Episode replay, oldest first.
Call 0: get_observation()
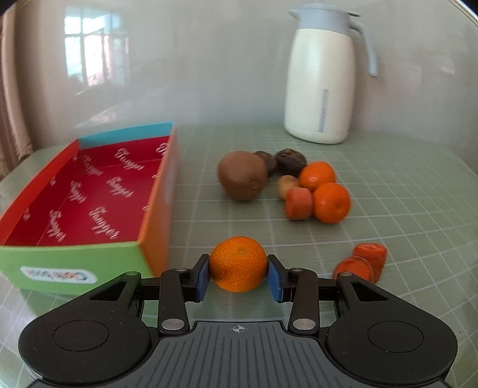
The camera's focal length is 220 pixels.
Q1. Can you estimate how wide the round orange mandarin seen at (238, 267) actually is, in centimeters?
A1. 3.6

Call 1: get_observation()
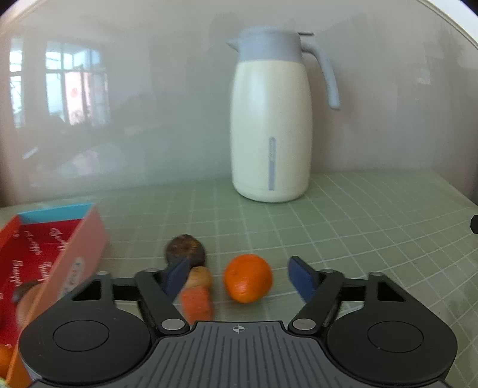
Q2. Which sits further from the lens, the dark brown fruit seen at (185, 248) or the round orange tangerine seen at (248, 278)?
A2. dark brown fruit

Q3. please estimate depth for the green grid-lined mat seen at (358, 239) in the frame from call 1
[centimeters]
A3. 25.2

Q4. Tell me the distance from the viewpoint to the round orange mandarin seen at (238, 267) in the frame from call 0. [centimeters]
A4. 12.3

